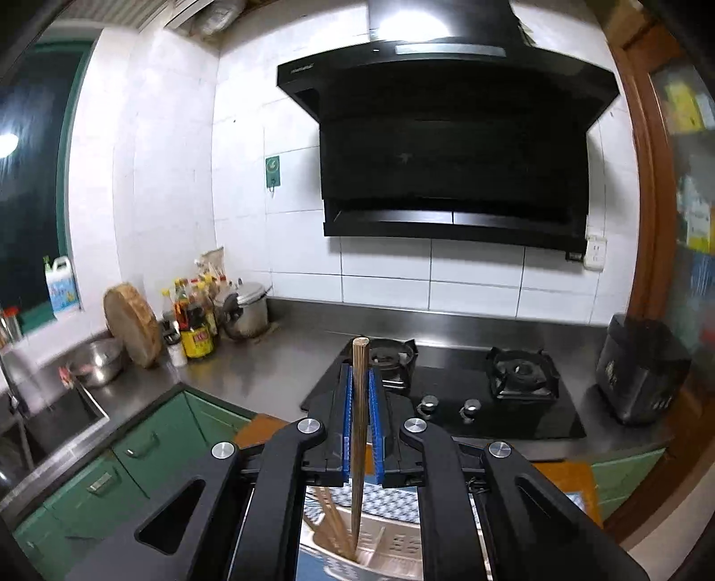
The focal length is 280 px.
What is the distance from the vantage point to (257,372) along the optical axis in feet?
2.694

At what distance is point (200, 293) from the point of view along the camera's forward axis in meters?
0.903

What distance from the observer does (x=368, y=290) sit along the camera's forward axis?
1.021 metres

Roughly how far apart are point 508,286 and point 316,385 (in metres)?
0.707

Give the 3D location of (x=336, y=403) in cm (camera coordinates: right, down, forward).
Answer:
(-0.7, 3.6, 9.5)

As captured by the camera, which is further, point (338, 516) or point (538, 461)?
point (538, 461)

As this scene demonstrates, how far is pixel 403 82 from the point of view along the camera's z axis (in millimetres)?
520

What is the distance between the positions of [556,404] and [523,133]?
0.779 metres

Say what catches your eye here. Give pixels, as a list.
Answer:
- round wooden chopstick [358,411]

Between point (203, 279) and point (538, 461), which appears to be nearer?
point (538, 461)

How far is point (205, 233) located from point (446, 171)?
41.08 inches

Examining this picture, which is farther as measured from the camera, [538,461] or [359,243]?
[359,243]

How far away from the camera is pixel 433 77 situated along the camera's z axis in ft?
1.573

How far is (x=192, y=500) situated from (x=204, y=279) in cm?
115.0

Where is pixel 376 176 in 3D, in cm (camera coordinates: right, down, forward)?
(6.4, -39.4, 78.4)

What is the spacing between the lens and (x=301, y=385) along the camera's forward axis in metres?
0.760

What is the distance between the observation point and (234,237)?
1.142m

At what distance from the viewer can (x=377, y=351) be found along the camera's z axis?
837 millimetres
